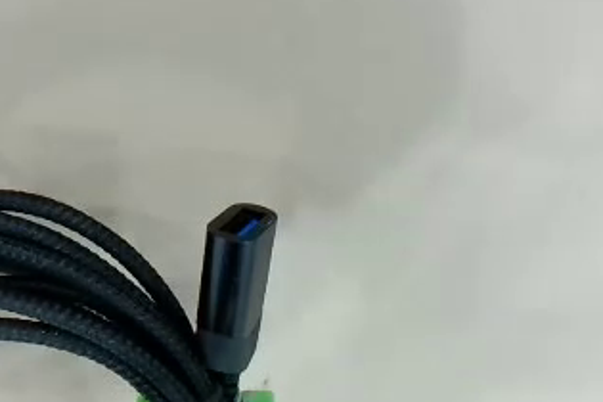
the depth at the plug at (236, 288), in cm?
~12.6 centimeters.

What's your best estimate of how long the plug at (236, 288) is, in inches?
~1.3 inches.

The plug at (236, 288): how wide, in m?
~0.012 meters.

